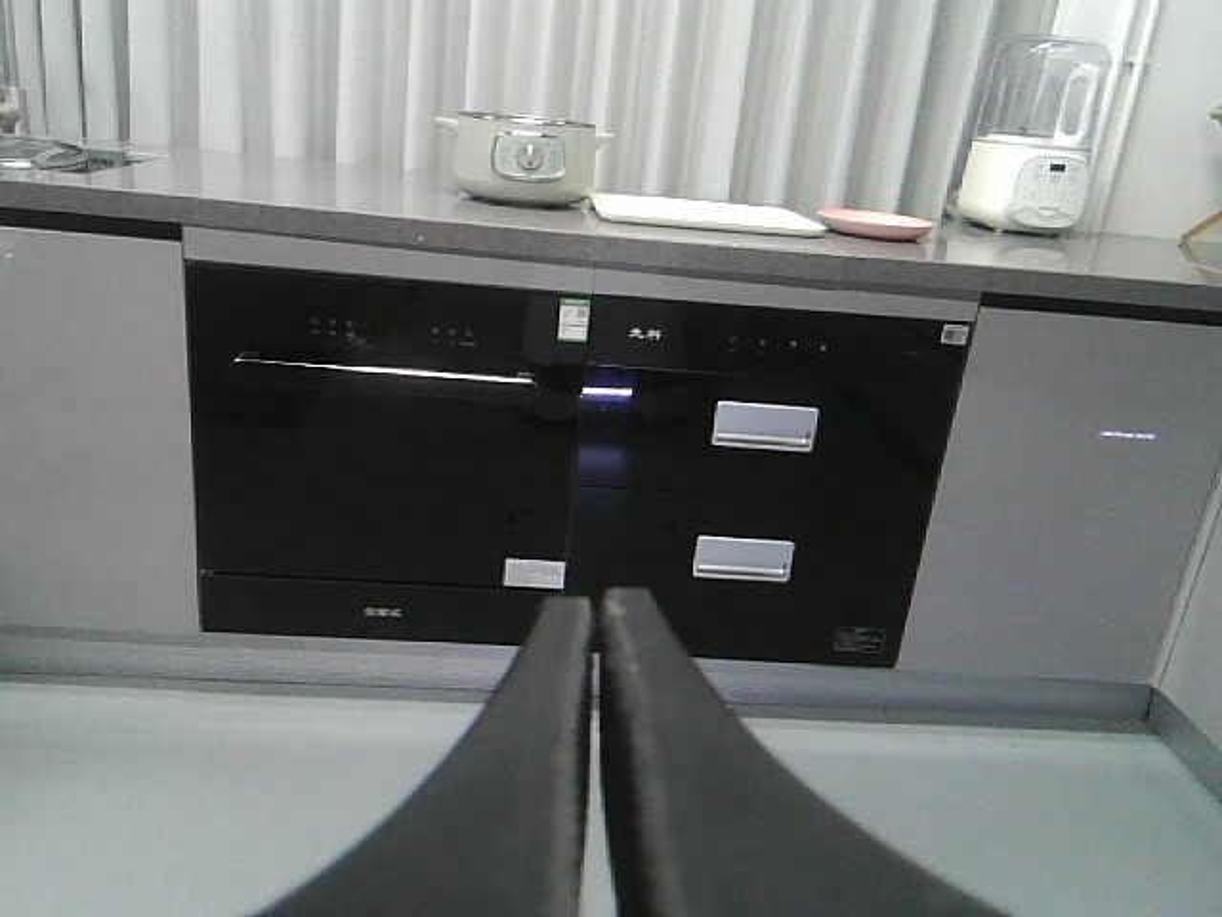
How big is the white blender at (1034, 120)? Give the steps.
Actual size ≈ 37.1 cm
Opposite edges: (1017, 229), (1048, 37)
Apparent size = √((1048 − 1017)² + (229 − 37)²) = 194 px
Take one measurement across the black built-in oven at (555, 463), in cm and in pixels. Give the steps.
Actual size ≈ 115.4 cm
Opposite edges: (193, 444), (935, 484)
Apparent size = √((935 − 193)² + (484 − 444)²) = 743 px
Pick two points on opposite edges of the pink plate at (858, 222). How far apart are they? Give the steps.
Actual size ≈ 17.7 cm
Opposite edges: (817, 217), (927, 231)
Apparent size = √((927 − 817)² + (231 − 217)²) = 111 px
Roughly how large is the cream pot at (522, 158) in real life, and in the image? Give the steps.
Actual size ≈ 23.1 cm
Opposite edges: (454, 152), (594, 166)
Apparent size = √((594 − 454)² + (166 − 152)²) = 141 px
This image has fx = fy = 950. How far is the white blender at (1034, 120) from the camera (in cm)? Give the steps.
Depth = focal length × actual size ÷ apparent size = 950 × 37.1 ÷ 194 = 181.7 cm
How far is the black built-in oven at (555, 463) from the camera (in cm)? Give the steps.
Depth = focal length × actual size ÷ apparent size = 950 × 115.4 ÷ 743 = 147.6 cm
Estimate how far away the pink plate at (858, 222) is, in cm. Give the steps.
Depth = focal length × actual size ÷ apparent size = 950 × 17.7 ÷ 111 = 151.5 cm
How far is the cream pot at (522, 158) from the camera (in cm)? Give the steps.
Depth = focal length × actual size ÷ apparent size = 950 × 23.1 ÷ 141 = 155.6 cm
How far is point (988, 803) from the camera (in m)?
1.500
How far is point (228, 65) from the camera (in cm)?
185.5
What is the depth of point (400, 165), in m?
1.950
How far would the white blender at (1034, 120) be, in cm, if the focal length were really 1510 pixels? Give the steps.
Depth = focal length × actual size ÷ apparent size = 1510 × 37.1 ÷ 194 = 288.8 cm
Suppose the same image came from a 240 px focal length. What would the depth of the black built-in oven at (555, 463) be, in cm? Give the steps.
Depth = focal length × actual size ÷ apparent size = 240 × 115.4 ÷ 743 = 37.3 cm
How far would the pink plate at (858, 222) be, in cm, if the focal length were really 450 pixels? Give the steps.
Depth = focal length × actual size ÷ apparent size = 450 × 17.7 ÷ 111 = 71.8 cm
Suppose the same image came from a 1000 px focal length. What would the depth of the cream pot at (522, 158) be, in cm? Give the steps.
Depth = focal length × actual size ÷ apparent size = 1000 × 23.1 ÷ 141 = 163.8 cm
